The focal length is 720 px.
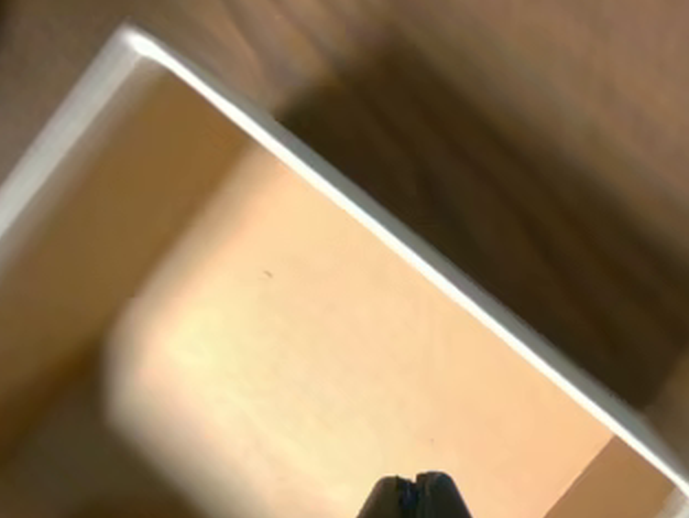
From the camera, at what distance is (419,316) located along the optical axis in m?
0.27

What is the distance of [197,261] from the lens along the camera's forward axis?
29.2 cm

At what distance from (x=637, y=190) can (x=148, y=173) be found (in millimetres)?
171

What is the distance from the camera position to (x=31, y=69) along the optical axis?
321 millimetres

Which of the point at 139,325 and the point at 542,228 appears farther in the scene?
the point at 139,325

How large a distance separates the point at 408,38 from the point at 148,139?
0.12 metres

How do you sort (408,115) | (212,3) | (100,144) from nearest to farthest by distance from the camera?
(100,144) → (408,115) → (212,3)

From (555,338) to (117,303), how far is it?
16.8 centimetres

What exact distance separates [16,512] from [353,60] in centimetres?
21.8

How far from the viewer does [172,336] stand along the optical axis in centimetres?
29.5

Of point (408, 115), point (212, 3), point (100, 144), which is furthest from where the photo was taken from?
point (212, 3)

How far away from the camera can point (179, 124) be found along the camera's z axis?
215mm

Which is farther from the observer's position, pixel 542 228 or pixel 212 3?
pixel 212 3

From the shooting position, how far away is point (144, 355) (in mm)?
297

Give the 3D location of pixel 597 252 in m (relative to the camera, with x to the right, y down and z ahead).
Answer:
(0.095, -0.003, 0.260)

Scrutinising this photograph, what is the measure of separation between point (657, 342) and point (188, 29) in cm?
22.4

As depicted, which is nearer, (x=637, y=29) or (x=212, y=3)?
(x=637, y=29)

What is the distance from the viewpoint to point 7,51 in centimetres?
32.4

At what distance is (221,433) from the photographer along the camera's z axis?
290mm

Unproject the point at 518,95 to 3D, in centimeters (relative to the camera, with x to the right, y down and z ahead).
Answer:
(6.7, -6.2, 26.9)

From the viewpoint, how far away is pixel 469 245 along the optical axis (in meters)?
0.27

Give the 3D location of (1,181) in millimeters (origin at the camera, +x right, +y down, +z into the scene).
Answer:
(-147, -33, 322)

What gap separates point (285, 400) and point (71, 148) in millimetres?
141
